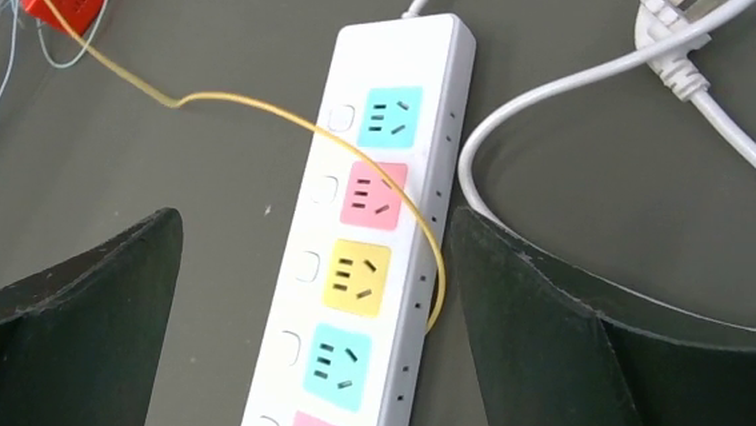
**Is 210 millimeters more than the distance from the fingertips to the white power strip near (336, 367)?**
Yes.

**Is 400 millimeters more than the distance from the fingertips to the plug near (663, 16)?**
Yes.

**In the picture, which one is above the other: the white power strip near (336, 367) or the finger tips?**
The finger tips.

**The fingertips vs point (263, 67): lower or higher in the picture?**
Lower.

